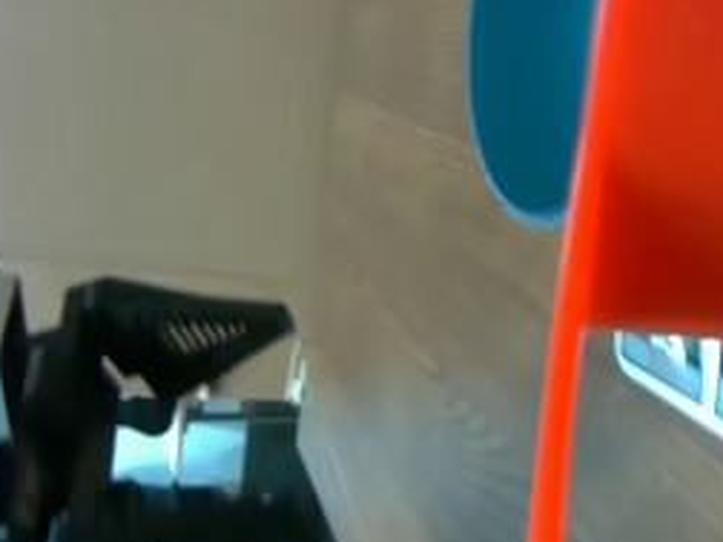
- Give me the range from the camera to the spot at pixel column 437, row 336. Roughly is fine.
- 69cm
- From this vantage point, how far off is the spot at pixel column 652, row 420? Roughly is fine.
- 40cm
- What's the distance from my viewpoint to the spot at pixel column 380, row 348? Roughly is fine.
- 84cm
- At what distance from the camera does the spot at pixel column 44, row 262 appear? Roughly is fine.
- 103cm
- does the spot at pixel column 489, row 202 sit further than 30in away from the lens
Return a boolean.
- false
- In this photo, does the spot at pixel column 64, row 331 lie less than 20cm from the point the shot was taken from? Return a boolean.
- false
